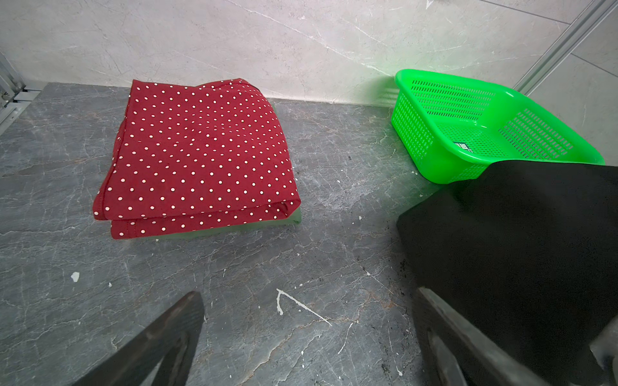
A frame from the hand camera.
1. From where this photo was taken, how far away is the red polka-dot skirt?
Roughly 24 cm.
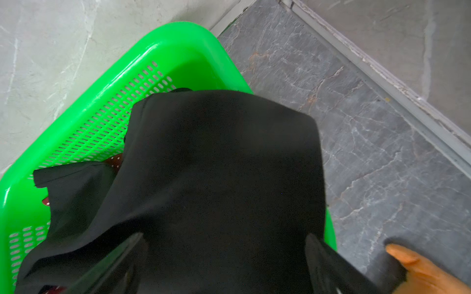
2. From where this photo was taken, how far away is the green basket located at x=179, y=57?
Roughly 18 cm.
